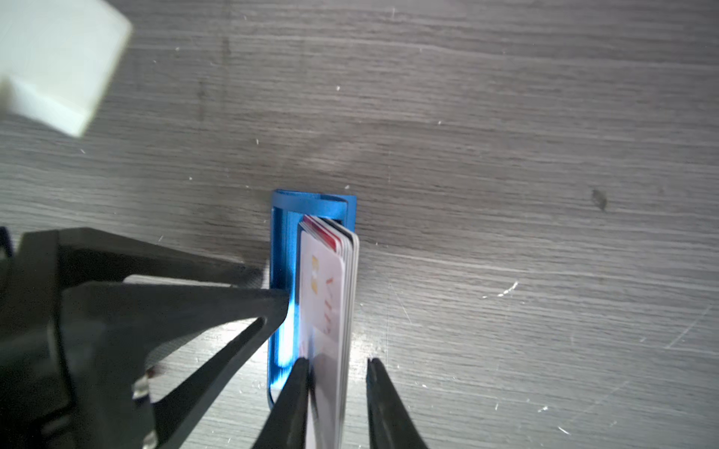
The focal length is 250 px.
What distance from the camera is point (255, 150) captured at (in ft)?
0.450

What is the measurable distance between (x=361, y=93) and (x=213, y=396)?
5.65 inches

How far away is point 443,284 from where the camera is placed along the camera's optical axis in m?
0.138

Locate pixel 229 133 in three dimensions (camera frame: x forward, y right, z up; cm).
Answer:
(13.7, -6.6, 4.7)

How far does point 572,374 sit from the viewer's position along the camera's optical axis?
0.454 ft

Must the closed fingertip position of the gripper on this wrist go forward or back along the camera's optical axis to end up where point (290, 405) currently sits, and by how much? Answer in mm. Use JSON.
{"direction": "back", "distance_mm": 25}

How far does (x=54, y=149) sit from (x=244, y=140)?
0.119 m

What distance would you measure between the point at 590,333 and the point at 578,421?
0.051 meters

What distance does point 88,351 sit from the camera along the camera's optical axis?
0.064 meters

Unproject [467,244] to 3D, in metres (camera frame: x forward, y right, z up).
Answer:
(0.133, 0.062, -0.010)

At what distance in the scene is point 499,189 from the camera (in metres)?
0.128

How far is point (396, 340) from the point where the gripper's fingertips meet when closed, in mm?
58

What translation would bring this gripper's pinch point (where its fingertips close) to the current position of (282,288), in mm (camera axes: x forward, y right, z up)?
(30, -35, 21)

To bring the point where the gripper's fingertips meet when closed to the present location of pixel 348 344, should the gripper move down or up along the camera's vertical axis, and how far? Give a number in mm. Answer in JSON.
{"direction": "up", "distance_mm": 18}

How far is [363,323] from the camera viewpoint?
146mm

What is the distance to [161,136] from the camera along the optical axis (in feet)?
0.464

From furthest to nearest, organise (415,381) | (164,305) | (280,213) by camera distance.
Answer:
1. (415,381)
2. (280,213)
3. (164,305)

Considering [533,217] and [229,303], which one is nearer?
[229,303]

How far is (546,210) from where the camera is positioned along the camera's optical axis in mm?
127

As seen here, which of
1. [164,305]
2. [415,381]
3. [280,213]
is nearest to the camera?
[164,305]

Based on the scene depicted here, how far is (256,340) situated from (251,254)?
0.050 m

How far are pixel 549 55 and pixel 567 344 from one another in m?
0.137

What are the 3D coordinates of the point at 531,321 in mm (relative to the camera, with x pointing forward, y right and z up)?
(136, 98, -48)

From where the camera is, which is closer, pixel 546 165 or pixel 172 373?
pixel 546 165

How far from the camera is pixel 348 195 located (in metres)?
0.136

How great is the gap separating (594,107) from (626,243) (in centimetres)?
6.5
